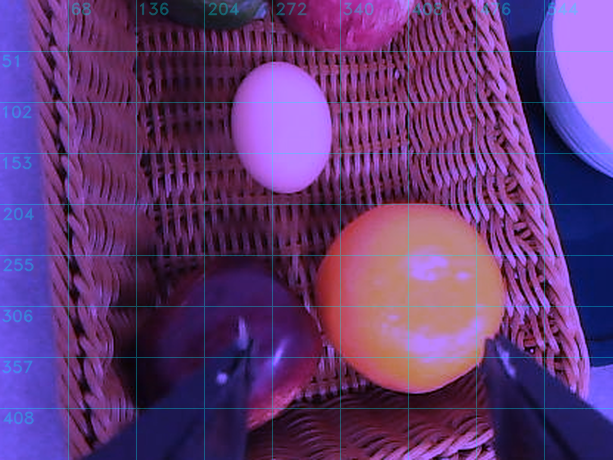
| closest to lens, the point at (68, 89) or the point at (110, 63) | the point at (68, 89) |
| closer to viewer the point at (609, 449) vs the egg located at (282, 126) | the point at (609, 449) |
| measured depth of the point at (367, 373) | 267 millimeters |
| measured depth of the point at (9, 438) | 283 millimeters |
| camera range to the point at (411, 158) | 334 millimeters |
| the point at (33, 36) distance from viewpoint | 254 millimeters |
